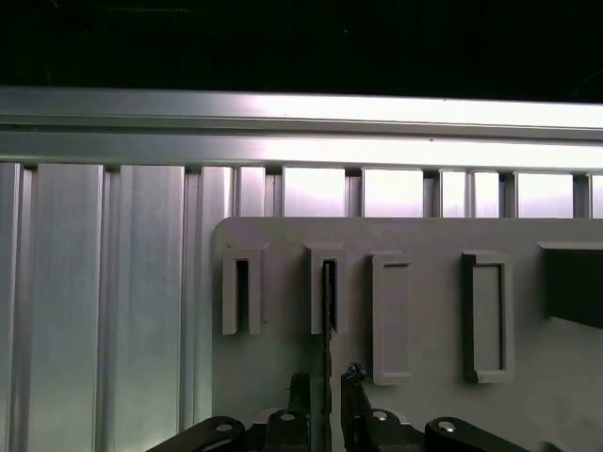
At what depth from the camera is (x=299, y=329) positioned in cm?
17.7

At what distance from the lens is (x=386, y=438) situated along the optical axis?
94mm

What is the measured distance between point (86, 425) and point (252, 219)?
0.416 feet

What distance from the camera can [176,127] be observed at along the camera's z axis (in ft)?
0.605

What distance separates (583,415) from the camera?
18.1cm

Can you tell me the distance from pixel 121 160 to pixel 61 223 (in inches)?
1.64

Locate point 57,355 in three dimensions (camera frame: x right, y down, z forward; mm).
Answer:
(-117, 60, 177)

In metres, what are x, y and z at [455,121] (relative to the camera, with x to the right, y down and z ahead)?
(0.079, -0.055, 0.189)

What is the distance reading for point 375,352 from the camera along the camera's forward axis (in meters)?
0.167

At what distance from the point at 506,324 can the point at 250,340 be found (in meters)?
0.118

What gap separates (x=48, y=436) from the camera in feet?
0.578

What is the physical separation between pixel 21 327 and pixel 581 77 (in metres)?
1.156

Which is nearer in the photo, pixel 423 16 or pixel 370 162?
pixel 370 162

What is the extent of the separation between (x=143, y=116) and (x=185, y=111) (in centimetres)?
2.0

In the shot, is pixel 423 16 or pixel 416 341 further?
pixel 423 16

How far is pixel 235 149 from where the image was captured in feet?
0.602

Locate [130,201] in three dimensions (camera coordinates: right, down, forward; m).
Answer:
(-0.082, -0.014, 0.180)

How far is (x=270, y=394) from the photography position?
175mm

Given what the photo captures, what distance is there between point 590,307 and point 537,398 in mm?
56

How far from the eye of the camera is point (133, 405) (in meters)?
0.178
